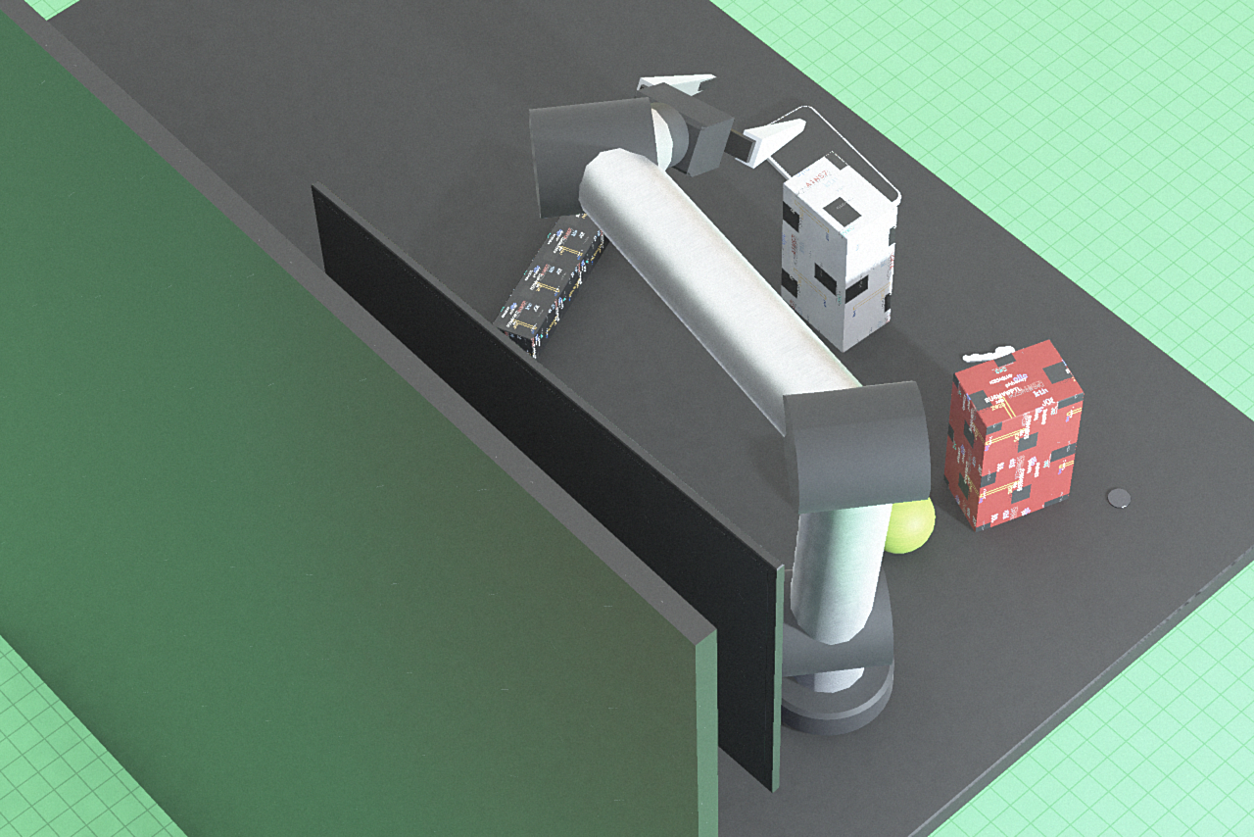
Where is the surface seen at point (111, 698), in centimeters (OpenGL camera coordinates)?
(-60.1, -32.6, -364.0)

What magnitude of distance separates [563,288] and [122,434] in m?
0.446

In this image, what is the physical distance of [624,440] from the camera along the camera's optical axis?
7.807ft

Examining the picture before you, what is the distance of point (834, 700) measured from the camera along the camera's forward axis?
2.755 metres

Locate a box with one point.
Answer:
[838,251]

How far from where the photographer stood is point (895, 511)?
9.330 ft

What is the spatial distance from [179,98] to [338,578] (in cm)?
77.2

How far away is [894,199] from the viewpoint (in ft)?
10.280

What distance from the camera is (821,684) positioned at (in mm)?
2750

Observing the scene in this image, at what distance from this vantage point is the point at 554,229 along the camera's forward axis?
308.0 centimetres

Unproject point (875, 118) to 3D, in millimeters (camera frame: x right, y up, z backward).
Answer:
(350, 424, -4407)

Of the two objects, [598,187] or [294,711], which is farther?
[294,711]

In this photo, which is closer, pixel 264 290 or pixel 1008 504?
pixel 264 290

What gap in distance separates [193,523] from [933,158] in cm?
171.2

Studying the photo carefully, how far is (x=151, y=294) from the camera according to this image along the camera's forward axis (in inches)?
103.65

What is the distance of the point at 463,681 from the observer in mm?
2574

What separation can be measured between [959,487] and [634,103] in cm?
53.7

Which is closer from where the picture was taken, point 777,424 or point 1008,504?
point 777,424
